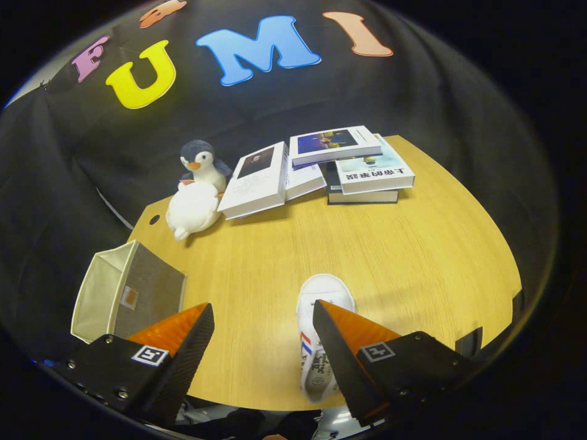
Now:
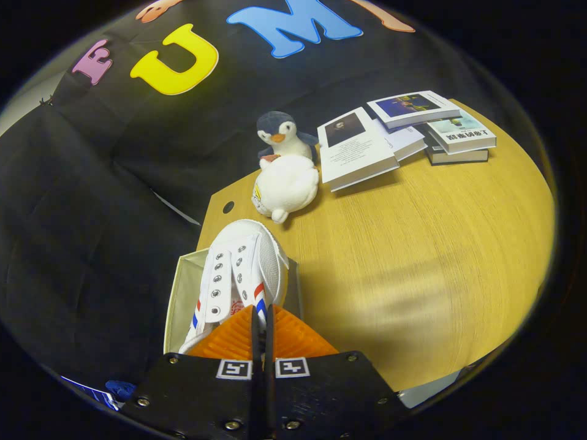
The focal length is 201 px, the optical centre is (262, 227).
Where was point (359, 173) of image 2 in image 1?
[247, 206]
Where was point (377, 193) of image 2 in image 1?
[265, 226]
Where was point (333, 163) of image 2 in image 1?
[232, 194]
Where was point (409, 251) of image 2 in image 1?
[273, 281]
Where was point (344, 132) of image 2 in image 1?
[256, 165]
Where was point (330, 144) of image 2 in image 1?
[240, 175]
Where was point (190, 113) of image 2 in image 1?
[141, 127]
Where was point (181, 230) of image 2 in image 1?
[115, 232]
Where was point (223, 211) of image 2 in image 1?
[150, 222]
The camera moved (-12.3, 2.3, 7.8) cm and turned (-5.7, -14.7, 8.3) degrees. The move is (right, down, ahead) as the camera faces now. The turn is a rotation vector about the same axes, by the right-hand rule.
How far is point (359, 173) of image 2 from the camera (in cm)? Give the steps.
In image 1: (247, 206)
Lens distortion: too large to triangulate
Depth ≈ 34.9 cm
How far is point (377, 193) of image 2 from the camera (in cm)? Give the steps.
In image 1: (265, 226)
Lens distortion: too large to triangulate
Depth ≈ 37.2 cm
